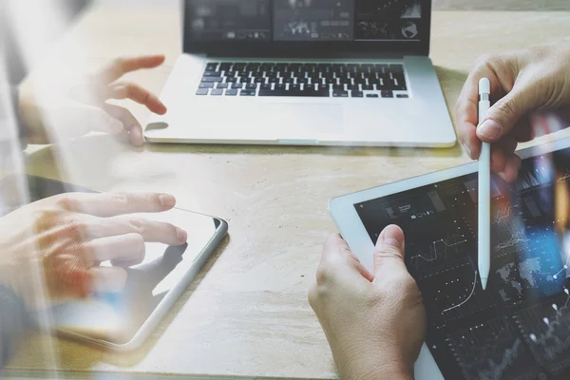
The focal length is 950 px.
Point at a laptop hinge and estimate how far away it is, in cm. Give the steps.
Location: (309, 56)
Endpoints: (206, 54), (417, 54)
Apparent size = 417 - 206 = 211 px
Real size ≈ 25.9 cm
Depth = focal length × real size / apparent size = 950 × 25.9 / 211 = 116.6 cm
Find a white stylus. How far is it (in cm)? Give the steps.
Location: (484, 188)
Endpoints: (484, 78), (484, 289)
Apparent size = 289 - 78 = 211 px
Real size ≈ 19.7 cm
Depth = focal length × real size / apparent size = 950 × 19.7 / 211 = 88.7 cm
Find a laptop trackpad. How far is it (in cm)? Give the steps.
Location: (304, 119)
Endpoints: (256, 112), (343, 122)
Apparent size = √((343 - 256)² + (122 - 112)²) = 88 px
Real size ≈ 9.9 cm
Depth = focal length × real size / apparent size = 950 × 9.9 / 88 = 106.9 cm
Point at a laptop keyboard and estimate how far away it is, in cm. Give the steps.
Location: (304, 79)
Endpoints: (201, 79), (405, 81)
Apparent size = √((405 - 201)² + (81 - 79)²) = 204 px
Real size ≈ 24.2 cm
Depth = focal length × real size / apparent size = 950 × 24.2 / 204 = 112.7 cm
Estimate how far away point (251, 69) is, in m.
1.15
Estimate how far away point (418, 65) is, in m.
1.15
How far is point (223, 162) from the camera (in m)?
1.04
